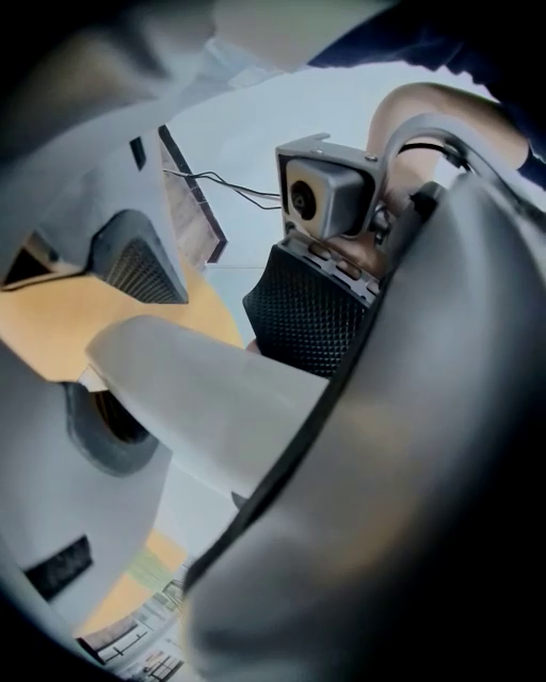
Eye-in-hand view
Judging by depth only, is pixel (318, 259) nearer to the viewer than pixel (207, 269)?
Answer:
yes
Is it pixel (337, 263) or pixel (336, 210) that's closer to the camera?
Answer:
pixel (336, 210)
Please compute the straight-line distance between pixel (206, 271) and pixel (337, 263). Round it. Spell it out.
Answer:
one hundred thirteen centimetres
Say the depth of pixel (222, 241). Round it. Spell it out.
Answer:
one hundred nine centimetres
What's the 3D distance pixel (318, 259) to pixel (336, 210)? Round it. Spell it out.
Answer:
four centimetres
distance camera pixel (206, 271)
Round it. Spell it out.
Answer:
one hundred two centimetres
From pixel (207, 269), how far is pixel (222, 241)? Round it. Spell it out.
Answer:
twenty-eight centimetres
